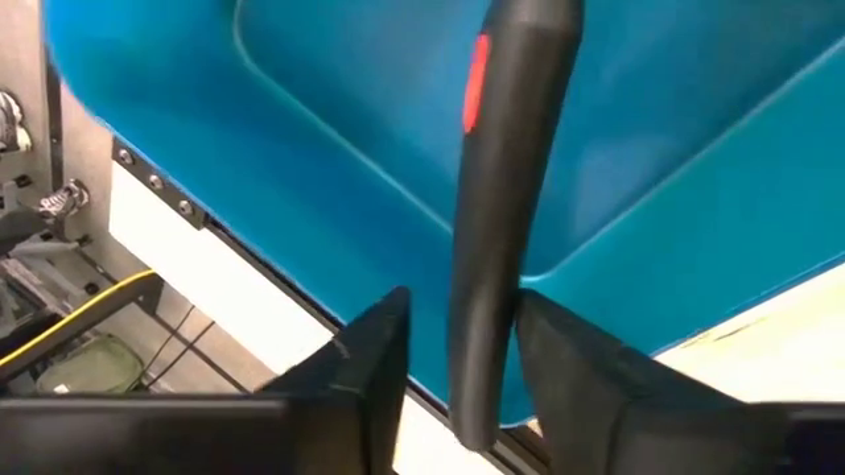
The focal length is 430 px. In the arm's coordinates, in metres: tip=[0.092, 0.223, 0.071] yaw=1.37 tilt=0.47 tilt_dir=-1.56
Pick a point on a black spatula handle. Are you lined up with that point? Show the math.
Black spatula handle: pixel (495, 238)
Where the gripper would land: (465, 315)
Gap right in the image ≈ 0.007 m
Gap up in the image ≈ 0.025 m
Image right, in the arm's axes = (cos(yaw), sin(yaw)) = (cos(1.37), sin(1.37)) = (0.199, 0.980)
Image up, in the arm's axes = (-sin(yaw), cos(yaw)) = (-0.980, 0.199)
Move = gap right × image right + gap up × image up = 0.007 × (0.199, 0.980) + 0.025 × (-0.980, 0.199) = (-0.023, 0.012) m
Goal = tip + move = (0.092, 0.223) + (-0.023, 0.012) = (0.069, 0.235) m
Length of the move = √((-0.023)² + 0.012²) = 0.026 m
Lined up (within 0.02 m)? 0.026 ≥ 0.02, so no
